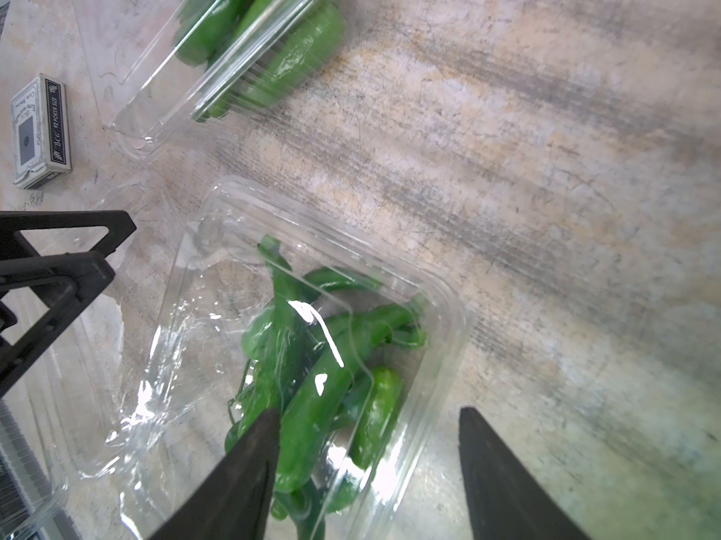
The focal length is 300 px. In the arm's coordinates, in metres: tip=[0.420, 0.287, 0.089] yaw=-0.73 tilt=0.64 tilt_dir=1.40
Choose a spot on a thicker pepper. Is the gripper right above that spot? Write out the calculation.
Thicker pepper: at (313, 400)
Spot straight below the gripper: (419, 367)
Offset right in the image ≈ -0.036 m
Offset up in the image ≈ -0.005 m
Image right, in the arm's axes = (cos(yaw), sin(yaw)) = (cos(-0.73), sin(-0.73)) = (0.745, -0.667)
Image up, in the arm's axes = (-sin(yaw), cos(yaw)) = (0.667, 0.745)
Move = offset right · image right + offset up · image up = -0.036 · (0.745, -0.667) + (-0.005) · (0.667, 0.745) = (-0.030, 0.020) m
Goal = tip + move = (0.420, 0.287) + (-0.030, 0.020) = (0.390, 0.307) m
Length of the move = √((-0.030)² + 0.020²) = 0.036 m
Lined up (within 0.02 m)? 0.036 ≥ 0.02, so no
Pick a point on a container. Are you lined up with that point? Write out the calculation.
Container: at (202, 377)
Spot straight below the gripper: (419, 367)
Offset right in the image ≈ -0.162 m
Offset up in the image ≈ -0.024 m
Image right, in the arm's axes = (cos(yaw), sin(yaw)) = (cos(-0.73), sin(-0.73)) = (0.745, -0.667)
Image up, in the arm's axes = (-sin(yaw), cos(yaw)) = (0.667, 0.745)
Move = offset right · image right + offset up · image up = -0.162 · (0.745, -0.667) + (-0.024) · (0.667, 0.745) = (-0.137, 0.090) m
Goal = tip + move = (0.420, 0.287) + (-0.137, 0.090) = (0.283, 0.377) m
Length of the move = √((-0.137)² + 0.090²) = 0.164 m
Lined up (within 0.02 m)? 0.164 ≥ 0.02, so no
